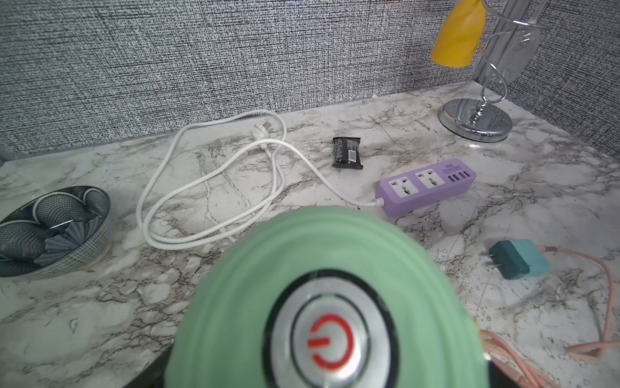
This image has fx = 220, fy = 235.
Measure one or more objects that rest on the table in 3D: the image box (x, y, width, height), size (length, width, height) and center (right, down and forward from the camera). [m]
teal charger plug: [489, 239, 61, 41]; [0.046, 0.041, 0.027]; [0.254, 0.078, 0.259] m

